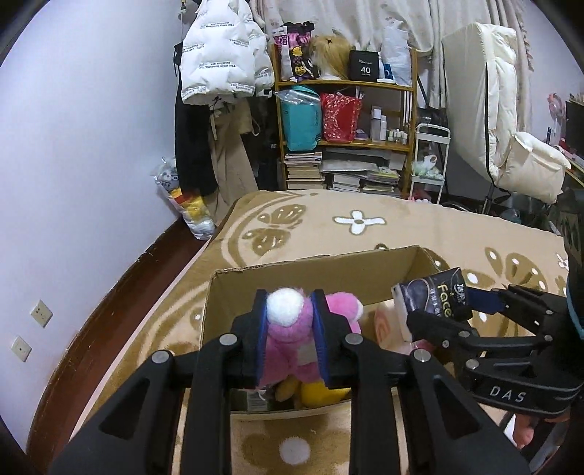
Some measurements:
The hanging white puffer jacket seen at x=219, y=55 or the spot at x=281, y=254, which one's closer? The spot at x=281, y=254
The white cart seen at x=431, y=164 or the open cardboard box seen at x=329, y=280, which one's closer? The open cardboard box
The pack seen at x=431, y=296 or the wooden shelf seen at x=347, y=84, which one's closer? The pack
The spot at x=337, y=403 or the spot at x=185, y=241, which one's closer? The spot at x=337, y=403
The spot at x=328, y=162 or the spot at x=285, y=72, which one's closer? The spot at x=285, y=72
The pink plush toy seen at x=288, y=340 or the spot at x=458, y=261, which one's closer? The pink plush toy seen at x=288, y=340
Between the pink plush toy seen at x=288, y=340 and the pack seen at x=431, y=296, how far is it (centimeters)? Approx. 11.3 cm
